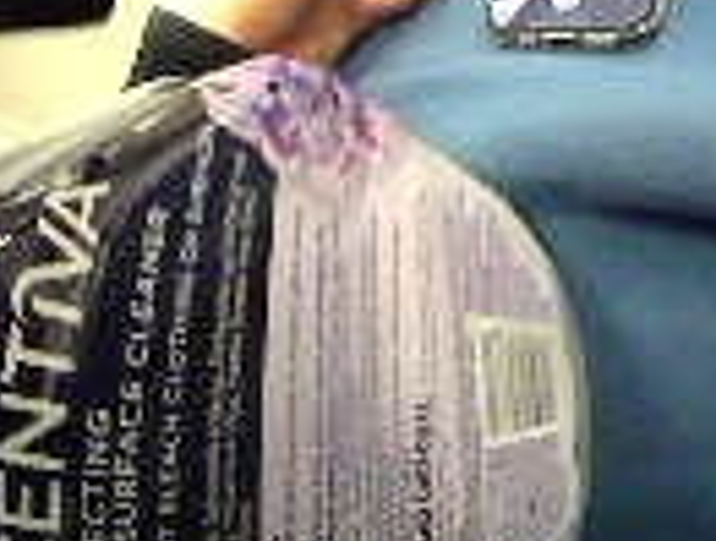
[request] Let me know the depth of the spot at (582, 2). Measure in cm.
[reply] about 12.3 cm
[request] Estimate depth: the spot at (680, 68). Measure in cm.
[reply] about 9.4 cm
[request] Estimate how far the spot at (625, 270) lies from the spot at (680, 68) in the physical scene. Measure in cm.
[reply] about 6.7 cm
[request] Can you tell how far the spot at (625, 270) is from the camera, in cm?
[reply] about 10.8 cm
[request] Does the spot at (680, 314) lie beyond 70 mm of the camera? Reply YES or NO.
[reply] YES
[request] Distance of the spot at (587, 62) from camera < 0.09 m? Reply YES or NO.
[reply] NO
